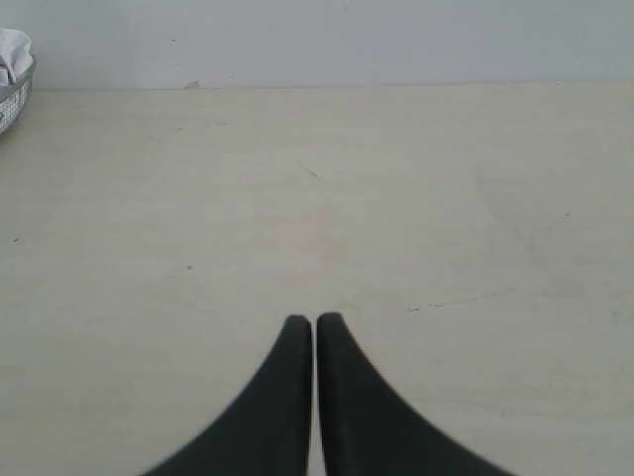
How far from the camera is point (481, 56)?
619mm

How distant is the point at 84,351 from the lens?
32.5 cm

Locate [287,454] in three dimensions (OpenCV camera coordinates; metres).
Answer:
(-0.004, 0.030, 0.063)

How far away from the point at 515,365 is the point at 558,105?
15.50 inches

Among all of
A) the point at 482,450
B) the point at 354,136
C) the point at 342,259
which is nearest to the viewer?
the point at 482,450

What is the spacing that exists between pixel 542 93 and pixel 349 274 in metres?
0.40

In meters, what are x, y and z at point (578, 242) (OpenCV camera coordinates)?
(0.208, 0.019, 0.391)

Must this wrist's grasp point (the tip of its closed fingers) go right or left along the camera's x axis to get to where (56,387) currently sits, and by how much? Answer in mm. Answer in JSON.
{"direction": "left", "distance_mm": 161}

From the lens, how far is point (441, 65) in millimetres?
629

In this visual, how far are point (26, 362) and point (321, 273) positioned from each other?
8.12 inches

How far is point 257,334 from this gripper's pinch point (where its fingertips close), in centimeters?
21.9

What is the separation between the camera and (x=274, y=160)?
0.51 metres

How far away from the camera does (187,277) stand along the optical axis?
377 millimetres

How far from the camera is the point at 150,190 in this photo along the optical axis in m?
0.47

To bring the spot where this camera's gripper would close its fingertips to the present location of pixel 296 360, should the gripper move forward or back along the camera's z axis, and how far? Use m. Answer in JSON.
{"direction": "back", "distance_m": 0.029}

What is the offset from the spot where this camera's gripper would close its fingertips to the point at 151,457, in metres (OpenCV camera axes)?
(-0.091, 0.096, 0.147)

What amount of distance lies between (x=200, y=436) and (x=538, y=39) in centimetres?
65.6

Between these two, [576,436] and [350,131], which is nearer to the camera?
[576,436]

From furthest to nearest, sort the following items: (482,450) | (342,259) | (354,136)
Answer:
(354,136) → (342,259) → (482,450)

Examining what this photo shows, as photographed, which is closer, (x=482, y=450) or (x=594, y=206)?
(x=482, y=450)

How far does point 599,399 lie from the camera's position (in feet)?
0.93

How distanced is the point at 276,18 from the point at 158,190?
0.909 ft

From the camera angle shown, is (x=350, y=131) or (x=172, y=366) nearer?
(x=172, y=366)

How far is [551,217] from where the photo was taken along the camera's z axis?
0.42 m

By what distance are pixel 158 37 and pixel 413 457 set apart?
66.0 centimetres

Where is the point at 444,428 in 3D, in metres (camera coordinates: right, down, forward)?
(0.072, 0.117, 0.274)

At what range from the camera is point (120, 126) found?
587 millimetres
